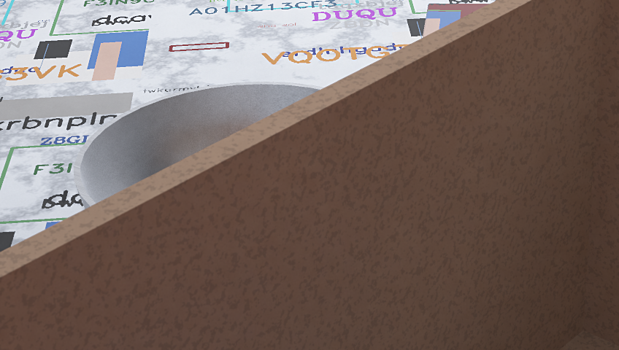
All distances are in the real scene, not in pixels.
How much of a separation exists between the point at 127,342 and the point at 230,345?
0.04 metres

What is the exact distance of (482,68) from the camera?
446 millimetres

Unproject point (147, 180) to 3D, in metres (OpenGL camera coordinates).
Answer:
(-0.044, -0.001, -0.357)

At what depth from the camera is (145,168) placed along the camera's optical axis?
0.65m

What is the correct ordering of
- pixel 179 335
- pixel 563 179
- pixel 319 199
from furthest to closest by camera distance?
pixel 563 179
pixel 319 199
pixel 179 335

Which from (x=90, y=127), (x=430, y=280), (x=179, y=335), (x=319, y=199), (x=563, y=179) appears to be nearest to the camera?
(x=179, y=335)

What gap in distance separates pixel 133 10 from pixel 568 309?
0.47 metres

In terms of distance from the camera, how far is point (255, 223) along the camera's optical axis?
1.257 feet

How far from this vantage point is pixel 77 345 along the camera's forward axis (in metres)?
0.34

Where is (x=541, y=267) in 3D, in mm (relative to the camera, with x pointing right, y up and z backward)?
(92, -37, -522)

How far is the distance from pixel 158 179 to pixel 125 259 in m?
0.02

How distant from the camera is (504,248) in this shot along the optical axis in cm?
49.5

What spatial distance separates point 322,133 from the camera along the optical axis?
39.3cm

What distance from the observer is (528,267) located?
1.683 feet

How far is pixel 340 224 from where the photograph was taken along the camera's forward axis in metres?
0.41

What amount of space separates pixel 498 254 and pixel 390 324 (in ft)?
0.20

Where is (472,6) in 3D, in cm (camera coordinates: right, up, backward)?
(8.8, 9.1, -71.0)

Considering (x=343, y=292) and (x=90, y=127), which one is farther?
(x=90, y=127)

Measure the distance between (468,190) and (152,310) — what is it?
0.15 meters

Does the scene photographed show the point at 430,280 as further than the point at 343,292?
Yes

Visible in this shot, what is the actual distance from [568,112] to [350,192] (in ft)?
0.41

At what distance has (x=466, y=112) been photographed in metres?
0.45

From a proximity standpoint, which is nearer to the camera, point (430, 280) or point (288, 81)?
point (430, 280)
